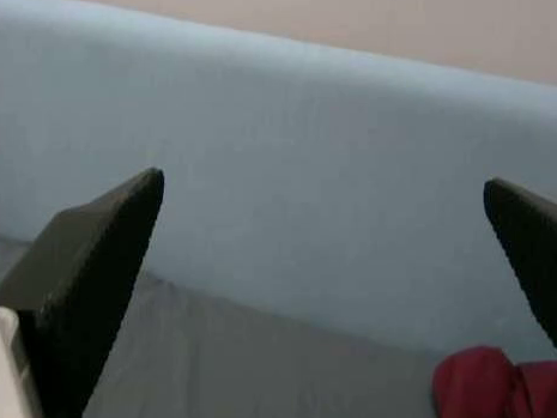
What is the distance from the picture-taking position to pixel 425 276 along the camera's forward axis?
2.261 ft

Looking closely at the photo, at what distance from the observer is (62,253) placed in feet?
0.288

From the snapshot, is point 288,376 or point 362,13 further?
point 362,13

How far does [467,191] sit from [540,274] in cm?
60.4

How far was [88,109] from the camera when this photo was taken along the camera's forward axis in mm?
751

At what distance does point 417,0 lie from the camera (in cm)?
73.0

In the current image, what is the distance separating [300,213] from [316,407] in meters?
0.260

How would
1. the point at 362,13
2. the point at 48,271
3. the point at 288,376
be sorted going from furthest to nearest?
the point at 362,13, the point at 288,376, the point at 48,271

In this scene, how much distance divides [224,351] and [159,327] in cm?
11.0

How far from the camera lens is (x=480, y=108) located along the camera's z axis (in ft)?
2.041

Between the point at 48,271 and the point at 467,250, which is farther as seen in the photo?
the point at 467,250

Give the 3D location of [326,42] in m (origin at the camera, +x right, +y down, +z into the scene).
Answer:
(0.099, -0.254, 0.780)

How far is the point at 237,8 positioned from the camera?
79.5cm

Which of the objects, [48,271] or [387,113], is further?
[387,113]

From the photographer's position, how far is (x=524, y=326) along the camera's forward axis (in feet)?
2.210

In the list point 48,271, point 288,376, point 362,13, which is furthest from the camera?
point 362,13

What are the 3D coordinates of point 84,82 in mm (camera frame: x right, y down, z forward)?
(-370, -182, 741)

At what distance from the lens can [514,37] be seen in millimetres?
716

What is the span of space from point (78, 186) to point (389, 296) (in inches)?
24.75

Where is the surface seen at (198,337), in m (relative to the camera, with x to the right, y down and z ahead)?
(-0.126, 0.152, 0.625)

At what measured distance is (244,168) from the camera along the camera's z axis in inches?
28.10

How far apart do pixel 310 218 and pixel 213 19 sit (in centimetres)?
38.0

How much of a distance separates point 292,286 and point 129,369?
1.007 feet
